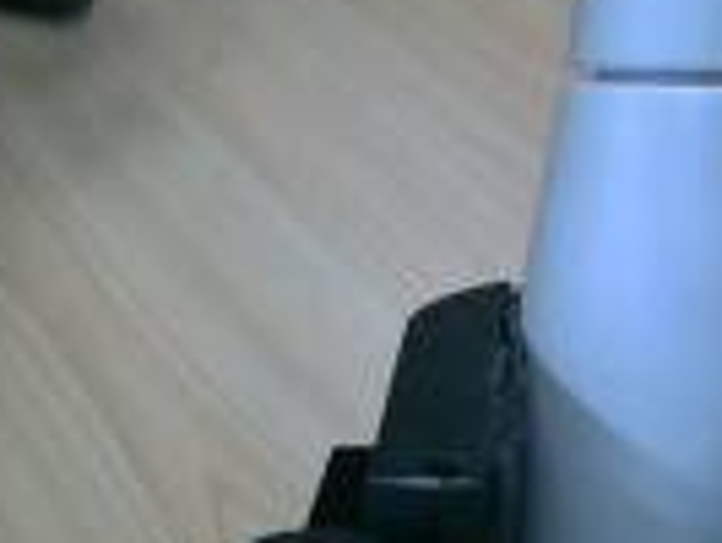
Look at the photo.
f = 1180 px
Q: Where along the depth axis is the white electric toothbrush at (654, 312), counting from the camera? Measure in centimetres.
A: I'd say 8.7 centimetres.
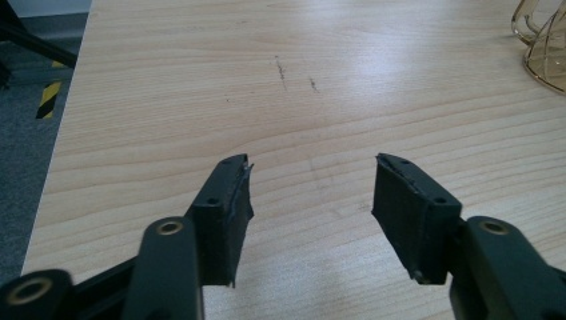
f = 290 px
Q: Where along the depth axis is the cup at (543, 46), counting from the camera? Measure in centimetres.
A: I'd say 23.4 centimetres.
